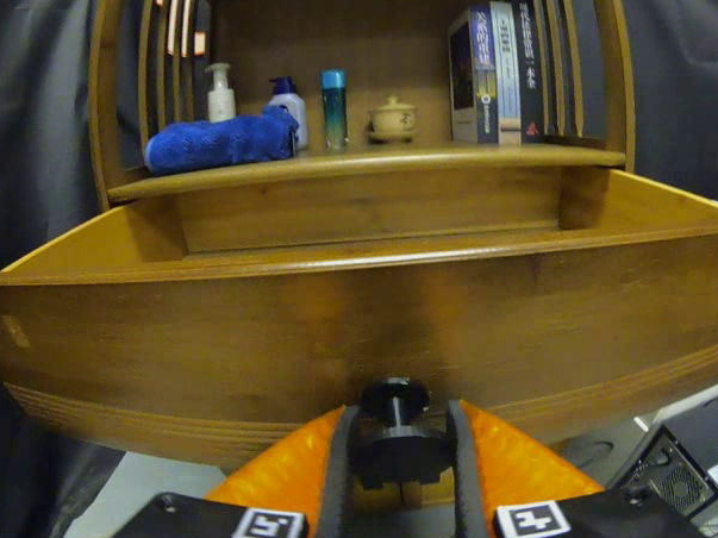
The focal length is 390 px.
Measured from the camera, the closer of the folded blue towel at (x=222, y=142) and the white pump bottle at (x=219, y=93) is the folded blue towel.
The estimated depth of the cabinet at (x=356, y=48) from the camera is 600mm.
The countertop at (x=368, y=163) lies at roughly 343mm from the camera.
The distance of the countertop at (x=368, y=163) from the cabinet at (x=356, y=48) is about 432mm.
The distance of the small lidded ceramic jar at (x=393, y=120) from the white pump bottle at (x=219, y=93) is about 298mm.
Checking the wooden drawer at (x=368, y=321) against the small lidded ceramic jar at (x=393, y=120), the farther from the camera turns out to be the small lidded ceramic jar.
